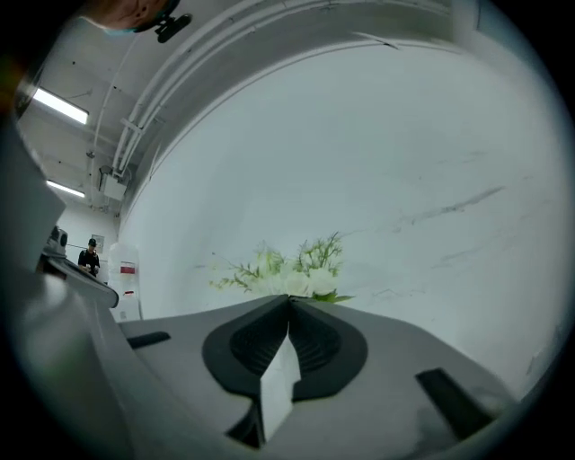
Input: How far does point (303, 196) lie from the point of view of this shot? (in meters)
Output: 0.365 meters
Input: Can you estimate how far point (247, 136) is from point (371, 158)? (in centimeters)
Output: 52.4 centimeters
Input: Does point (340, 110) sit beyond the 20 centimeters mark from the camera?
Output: yes
